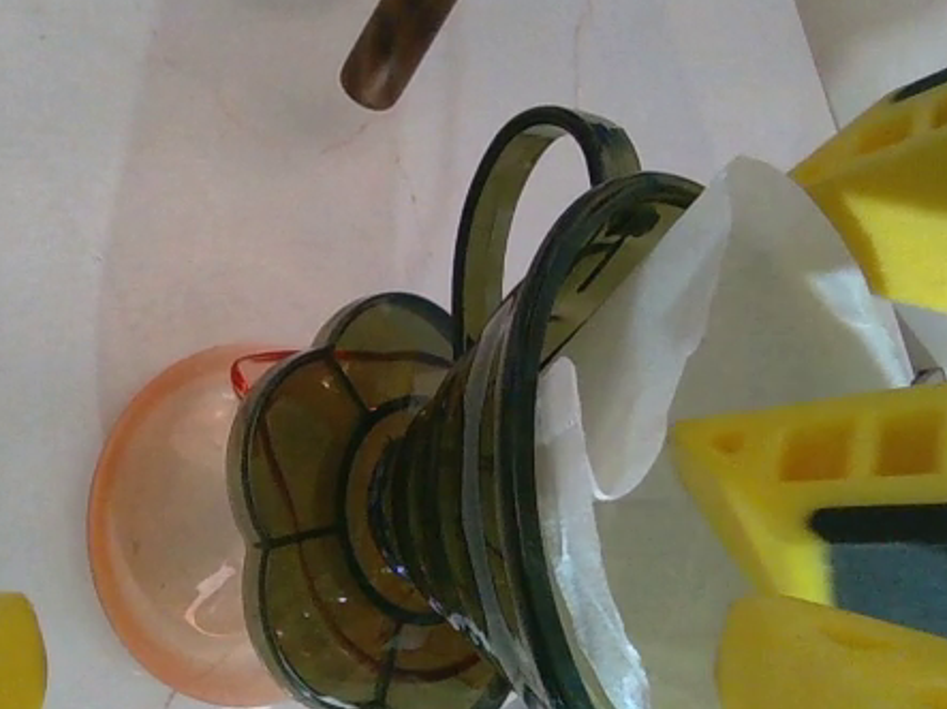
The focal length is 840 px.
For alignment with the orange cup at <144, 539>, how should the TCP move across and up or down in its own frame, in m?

left: 0.065 m / down: 0.083 m

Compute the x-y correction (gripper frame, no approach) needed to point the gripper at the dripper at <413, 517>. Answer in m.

right: 0.006 m / down: 0.024 m

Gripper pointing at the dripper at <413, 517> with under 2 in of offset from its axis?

yep

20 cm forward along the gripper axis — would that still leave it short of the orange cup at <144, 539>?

nope

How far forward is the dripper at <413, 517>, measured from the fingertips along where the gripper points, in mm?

about 51 mm

